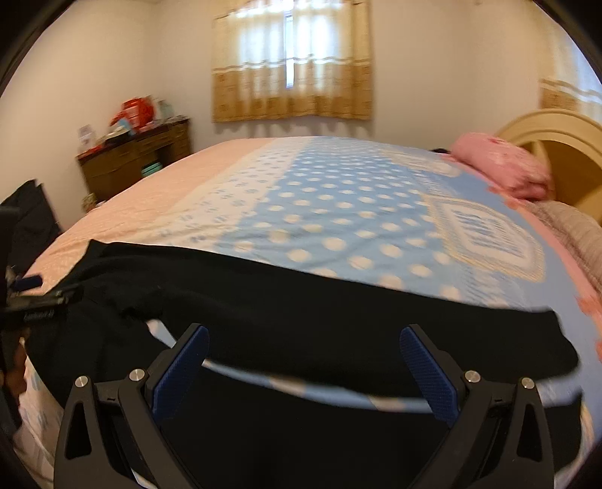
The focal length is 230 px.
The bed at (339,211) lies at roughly 456 mm from the camera.
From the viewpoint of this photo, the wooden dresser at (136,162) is 1451 mm away.
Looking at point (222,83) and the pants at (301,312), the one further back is point (222,83).
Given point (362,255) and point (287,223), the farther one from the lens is point (287,223).
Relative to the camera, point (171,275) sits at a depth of 299 mm.
